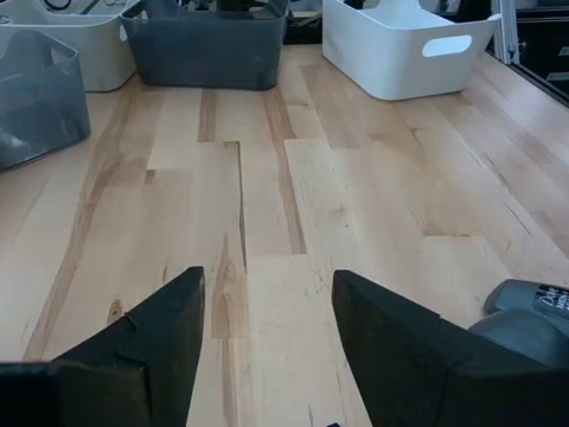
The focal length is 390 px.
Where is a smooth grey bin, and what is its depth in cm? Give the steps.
Position in the image: (209, 49)
Opposite edges: (130, 45), (281, 45)
Size in the image = 281 - 130 = 151 px
Real size ≈ 17.6 cm
Depth = focal length · real size / size in the image = 390 · 17.6 / 151 = 45.5 cm
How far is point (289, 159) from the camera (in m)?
0.358
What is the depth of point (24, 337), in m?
0.227
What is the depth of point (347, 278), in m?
0.098
